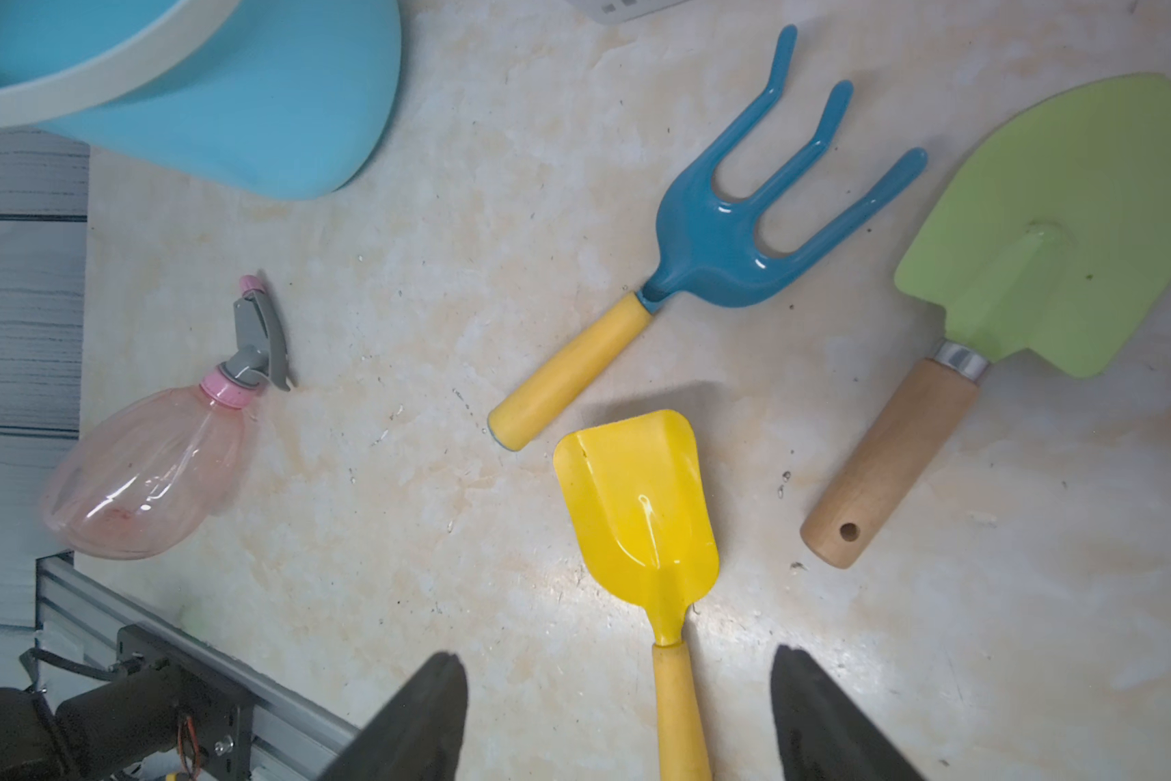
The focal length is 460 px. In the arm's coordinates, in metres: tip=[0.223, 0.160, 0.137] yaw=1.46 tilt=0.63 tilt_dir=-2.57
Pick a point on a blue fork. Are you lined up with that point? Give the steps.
Blue fork: pixel (718, 266)
Spot straight below the gripper: (738, 517)
Gap right in the picture: about -0.007 m
Gap up in the picture: about 0.105 m
Picture right, in the arm's axes = (cos(yaw), sin(yaw)) = (cos(1.46), sin(1.46)) = (0.111, 0.994)
Picture up, in the arm's axes = (-sin(yaw), cos(yaw)) = (-0.994, 0.111)
Move = gap right * picture right + gap up * picture up = -0.007 * (0.111, 0.994) + 0.105 * (-0.994, 0.111) = (-0.105, 0.005) m
Target = tip + move = (0.223, 0.160) + (-0.105, 0.005) = (0.118, 0.165) m
Distance to move = sqrt((-0.105)^2 + 0.005^2) = 0.105 m
Lined up (within 0.02 m)? 0.105 >= 0.02, so no
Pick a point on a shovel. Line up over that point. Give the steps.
Shovel: pixel (1050, 249)
Spot straight below the gripper: (738, 517)
Gap right in the picture: about 0.106 m
Gap up in the picture: about 0.097 m
Picture right, in the arm's axes = (cos(yaw), sin(yaw)) = (cos(1.46), sin(1.46)) = (0.111, 0.994)
Picture up, in the arm's axes = (-sin(yaw), cos(yaw)) = (-0.994, 0.111)
Move = gap right * picture right + gap up * picture up = 0.106 * (0.111, 0.994) + 0.097 * (-0.994, 0.111) = (-0.085, 0.116) m
Target = tip + move = (0.223, 0.160) + (-0.085, 0.116) = (0.138, 0.276) m
Distance to move = sqrt((-0.085)^2 + 0.116^2) = 0.144 m
Lined up already (within 0.02 m)? 0.144 >= 0.02, so no
